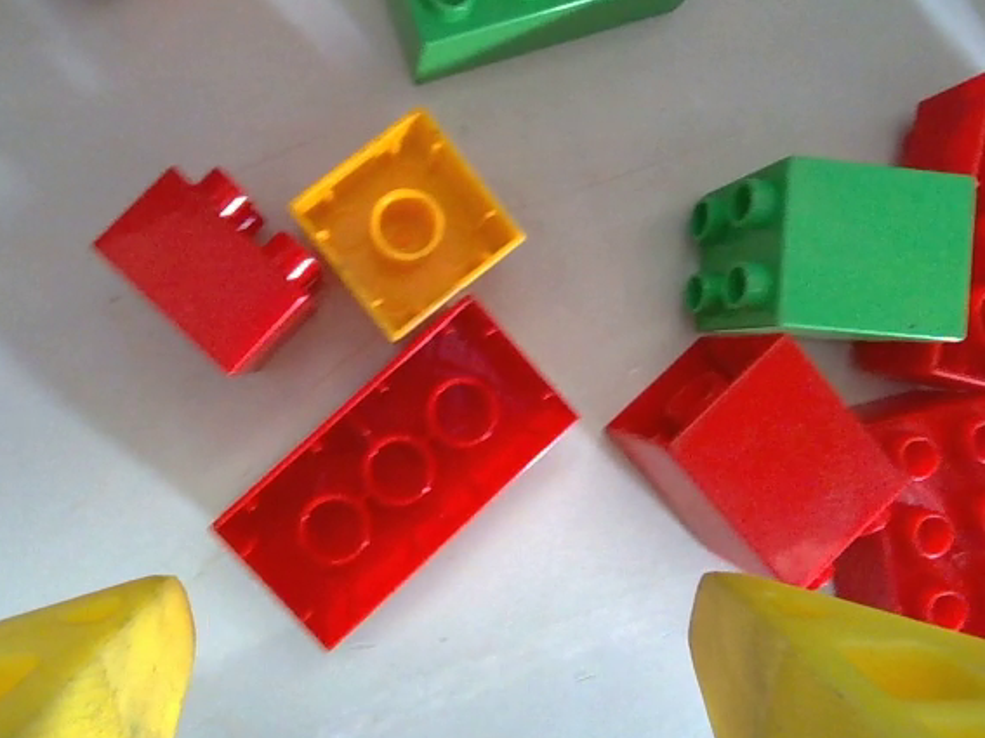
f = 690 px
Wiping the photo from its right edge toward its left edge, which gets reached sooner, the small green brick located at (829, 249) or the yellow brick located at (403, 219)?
the small green brick

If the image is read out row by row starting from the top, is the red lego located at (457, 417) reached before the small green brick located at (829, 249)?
no

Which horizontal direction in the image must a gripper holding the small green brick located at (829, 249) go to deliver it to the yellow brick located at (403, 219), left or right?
left

